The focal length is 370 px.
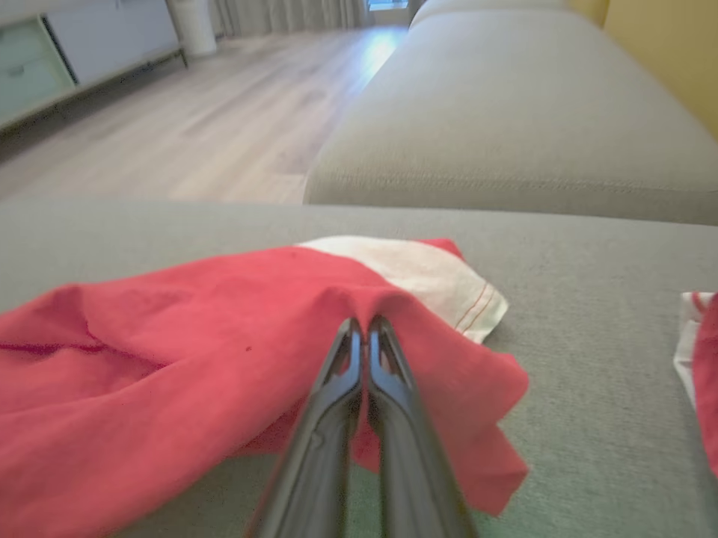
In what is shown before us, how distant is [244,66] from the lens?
259.9cm

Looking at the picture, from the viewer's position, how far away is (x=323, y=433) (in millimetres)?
65

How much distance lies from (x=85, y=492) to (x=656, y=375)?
253 mm

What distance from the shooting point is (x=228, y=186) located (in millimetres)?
1259

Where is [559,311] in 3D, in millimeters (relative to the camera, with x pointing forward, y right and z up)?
(221, 122, -26)

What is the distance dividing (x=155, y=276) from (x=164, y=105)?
2.246 m

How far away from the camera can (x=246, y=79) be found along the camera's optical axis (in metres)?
2.315

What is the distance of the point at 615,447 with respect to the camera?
6.11 inches

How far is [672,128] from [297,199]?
89.3cm

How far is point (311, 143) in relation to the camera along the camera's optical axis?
1452mm

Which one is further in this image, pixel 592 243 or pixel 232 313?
pixel 592 243

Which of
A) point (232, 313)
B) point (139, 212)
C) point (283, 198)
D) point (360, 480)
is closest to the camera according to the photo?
point (360, 480)

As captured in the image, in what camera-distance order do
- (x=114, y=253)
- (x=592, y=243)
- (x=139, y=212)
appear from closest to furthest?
(x=592, y=243), (x=114, y=253), (x=139, y=212)

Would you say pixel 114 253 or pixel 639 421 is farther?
pixel 114 253

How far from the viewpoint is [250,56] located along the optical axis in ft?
9.213

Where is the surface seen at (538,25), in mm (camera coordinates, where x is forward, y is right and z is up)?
(939, 445, 603)

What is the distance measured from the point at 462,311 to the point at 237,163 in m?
1.358

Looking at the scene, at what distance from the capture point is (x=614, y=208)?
0.419m

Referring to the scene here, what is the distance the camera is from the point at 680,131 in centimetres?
47.1

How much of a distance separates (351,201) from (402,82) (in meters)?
0.313

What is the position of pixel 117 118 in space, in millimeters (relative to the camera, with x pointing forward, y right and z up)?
(1993, -1288, 801)

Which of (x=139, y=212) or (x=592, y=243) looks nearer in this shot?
(x=592, y=243)

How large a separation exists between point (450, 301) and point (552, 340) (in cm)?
6.2
